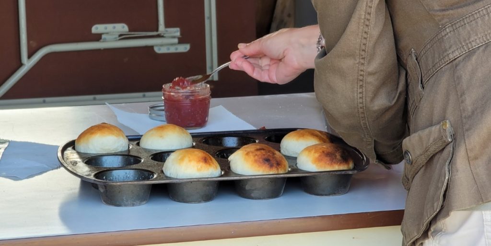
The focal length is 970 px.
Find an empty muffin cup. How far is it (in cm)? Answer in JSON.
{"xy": [124, 189], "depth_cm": 117.4}
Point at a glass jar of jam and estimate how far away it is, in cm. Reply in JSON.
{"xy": [186, 103], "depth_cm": 148.8}
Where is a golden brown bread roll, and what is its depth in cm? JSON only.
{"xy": [258, 160], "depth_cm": 120.4}
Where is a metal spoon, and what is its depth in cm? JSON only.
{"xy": [207, 76], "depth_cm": 151.2}
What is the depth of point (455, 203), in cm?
98.6
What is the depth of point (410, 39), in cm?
105.8
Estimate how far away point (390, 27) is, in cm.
106.6
